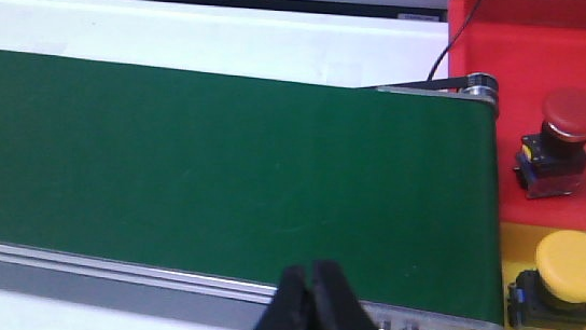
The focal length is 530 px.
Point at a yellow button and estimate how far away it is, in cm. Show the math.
Pixel: (578, 270)
Edges: (576, 231), (576, 302)
Size in the image = 302 - 231 = 71 px
Real size ~ 3.6 cm
Depth = focal length * real size / size in the image = 530 * 3.6 / 71 = 26.9 cm
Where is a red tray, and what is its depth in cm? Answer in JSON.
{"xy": [542, 38], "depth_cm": 47.6}
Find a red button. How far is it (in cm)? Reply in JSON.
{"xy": [575, 111], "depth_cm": 32.0}
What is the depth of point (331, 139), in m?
0.326
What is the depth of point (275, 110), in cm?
34.3
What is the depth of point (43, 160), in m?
0.325
